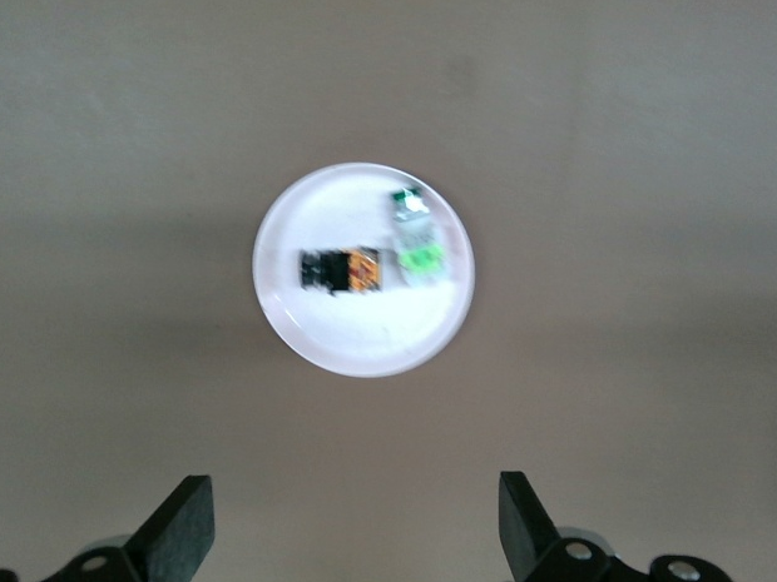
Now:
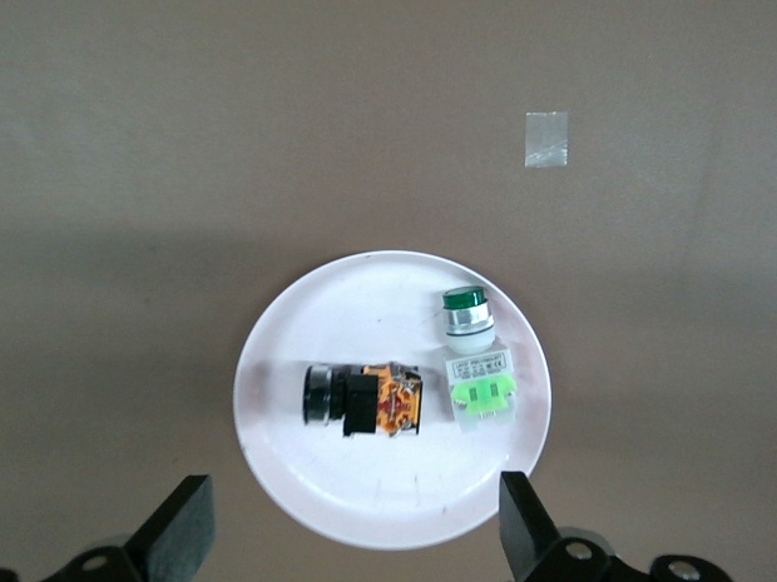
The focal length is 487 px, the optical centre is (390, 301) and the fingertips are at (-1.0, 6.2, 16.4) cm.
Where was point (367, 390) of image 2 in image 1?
[343, 262]
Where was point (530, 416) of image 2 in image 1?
[459, 277]
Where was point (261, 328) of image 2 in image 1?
[269, 227]
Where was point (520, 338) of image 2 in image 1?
[449, 223]
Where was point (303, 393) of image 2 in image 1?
[301, 269]
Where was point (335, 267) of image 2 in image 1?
[315, 179]
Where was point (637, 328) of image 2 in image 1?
[534, 212]
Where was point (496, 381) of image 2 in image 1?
[430, 250]
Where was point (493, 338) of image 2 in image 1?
[428, 222]
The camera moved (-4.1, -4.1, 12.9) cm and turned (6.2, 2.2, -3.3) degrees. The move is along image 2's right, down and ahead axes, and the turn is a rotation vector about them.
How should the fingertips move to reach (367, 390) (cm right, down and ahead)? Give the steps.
In image 1: (343, 262)
Lens distortion: small
Without the rotation = (343, 262) rotated by (-6.2, -2.2, 3.3) degrees = (325, 312)
Shift in y = 312 - 390 = -78 px
Pixels from centre = 312 - 301 = 11 px
Depth = (focal length * move down - pixels from centre * move ahead) / shift = (487 * (-4.1) - 11 * 12.9) / (-78) = (-1996.7 - 141.9) / (-78) = -2138.6 / (-78) = 27.4 cm
Right of the camera = (x - centre x) * depth / focal length = (367 - 390) * 27.4 / 487 = -1.3 cm
Down from the camera = (y - centre y) * depth / focal length = (390 - 301) * 27.4 / 487 = 5.0 cm
Offset = (right, down, depth) - fingertips = (-1.3, 5.0, 27.4) - (-1.0, 6.2, 16.4) = (-0.3, -1.2, 11.0) cm
Is that point where the fingertips would close? no
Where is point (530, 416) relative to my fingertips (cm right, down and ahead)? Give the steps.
In image 1: (459, 277)
Lens distortion: small
Without the rotation = (459, 277) rotated by (-6.2, -2.2, 3.3) degrees = (440, 333)
Shift in x = 440 - 530 = -90 px
Pixels from centre = 440 - 390 = 50 px
Depth = (focal length * move right - pixels from centre * move ahead) / shift = (487 * (-4.1) - 50 * 12.9) / (-90) = (-1996.7 - 645) / (-90) = -2641.7 / (-90) = 29.4 cm
Right of the camera = (x - centre x) * depth / focal length = (530 - 390) * 29.4 / 487 = 8.5 cm
Down from the camera = (y - centre y) * depth / focal length = (416 - 301) * 29.4 / 487 = 6.9 cm
Offset = (right, down, depth) - fingertips = (8.5, 6.9, 29.4) - (-1.0, 6.2, 16.4) = (9.5, 0.7, 13.0) cm
Is that point where the fingertips would close? no
